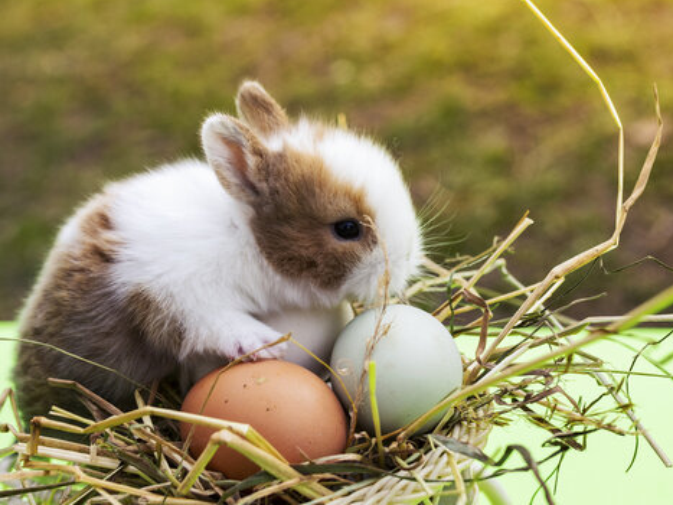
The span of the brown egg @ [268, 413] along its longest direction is 54 millimeters.
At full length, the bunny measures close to 150 millimeters.
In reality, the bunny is 76 millimeters wide.
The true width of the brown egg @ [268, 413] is 36 millimeters.
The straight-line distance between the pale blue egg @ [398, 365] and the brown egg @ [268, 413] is 46 millimeters.
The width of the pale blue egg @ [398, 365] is 44 millimeters.
